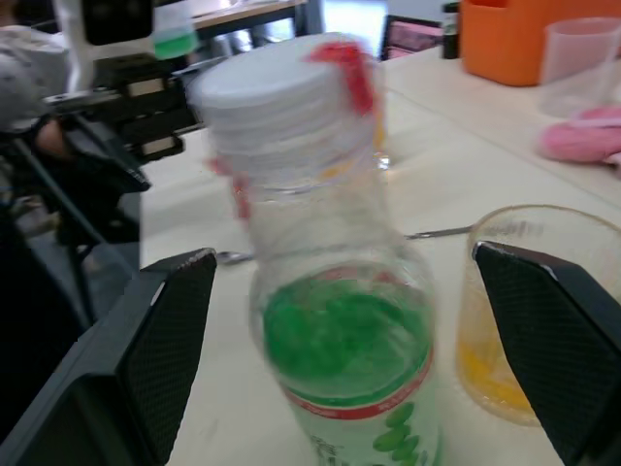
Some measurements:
The surface at x=548, y=99 is farther from the camera than the surface at x=348, y=44 by 36 centimetres.
The distance between the lens and the surface at x=541, y=151 is 40 centimetres.
Looking at the surface at x=179, y=412 and the surface at x=99, y=58, what sits nearer the lens is the surface at x=179, y=412.
The surface at x=541, y=151 lies at a distance from the surface at x=348, y=44 of about 40 centimetres.
From the lens, the surface at x=535, y=234 is about 19 centimetres away.
In the real scene, the surface at x=548, y=99 and the surface at x=99, y=58 are separated by 47 centimetres, point to point.
